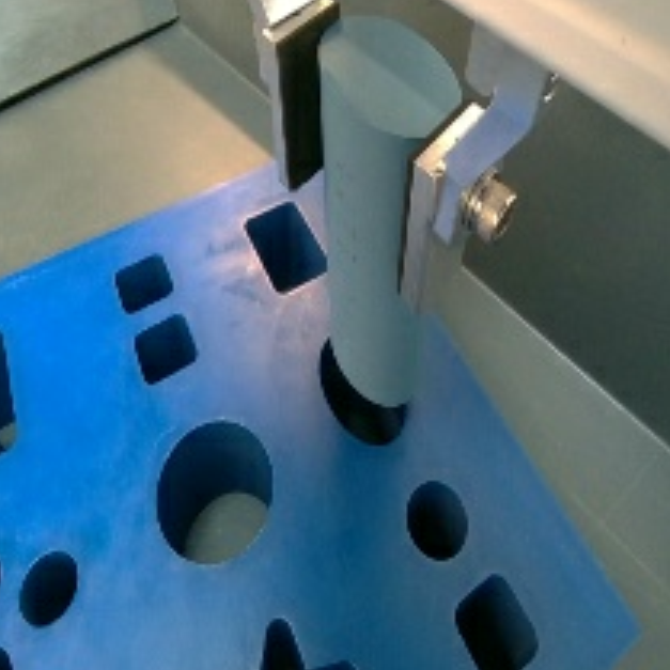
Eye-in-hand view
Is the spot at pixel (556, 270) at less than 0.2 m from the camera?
No.
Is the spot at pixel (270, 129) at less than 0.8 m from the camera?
Yes.
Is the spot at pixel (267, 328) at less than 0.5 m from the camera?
Yes.
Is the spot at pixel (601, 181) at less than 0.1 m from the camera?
No.
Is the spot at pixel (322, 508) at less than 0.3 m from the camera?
Yes.
